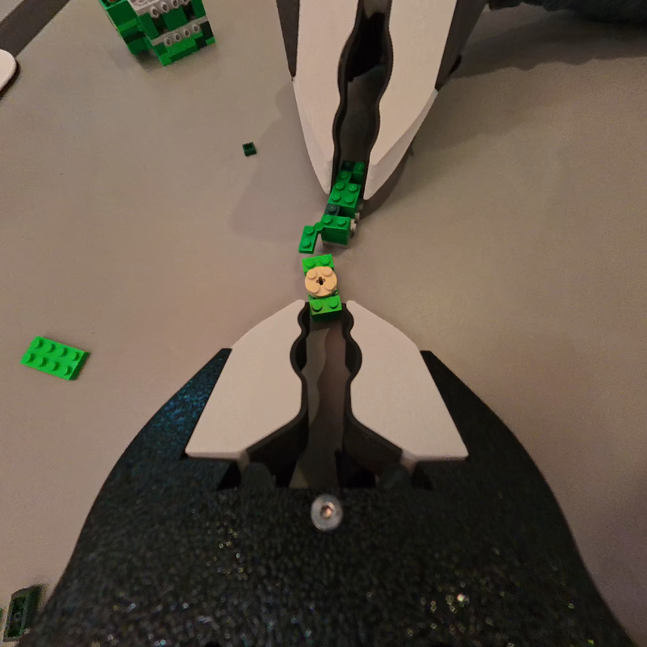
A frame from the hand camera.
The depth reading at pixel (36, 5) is 26 centimetres.
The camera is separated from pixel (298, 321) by 11 centimetres.
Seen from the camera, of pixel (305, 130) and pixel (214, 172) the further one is pixel (214, 172).
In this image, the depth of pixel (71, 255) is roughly 17 centimetres.
